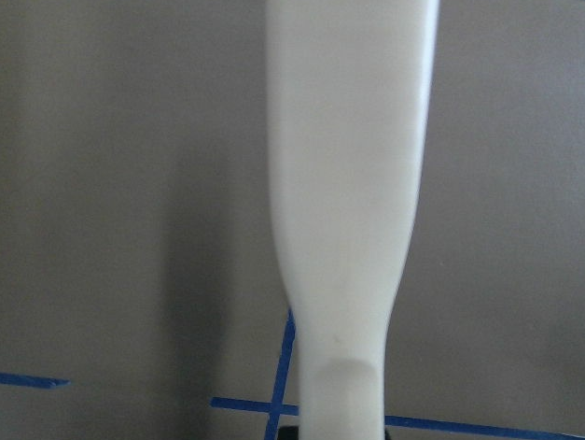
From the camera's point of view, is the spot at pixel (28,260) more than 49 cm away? no
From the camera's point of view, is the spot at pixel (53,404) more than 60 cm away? no
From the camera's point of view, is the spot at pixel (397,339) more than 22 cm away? yes
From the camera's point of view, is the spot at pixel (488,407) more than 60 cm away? no
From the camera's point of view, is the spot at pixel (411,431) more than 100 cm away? no
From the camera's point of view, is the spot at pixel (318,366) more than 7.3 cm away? yes
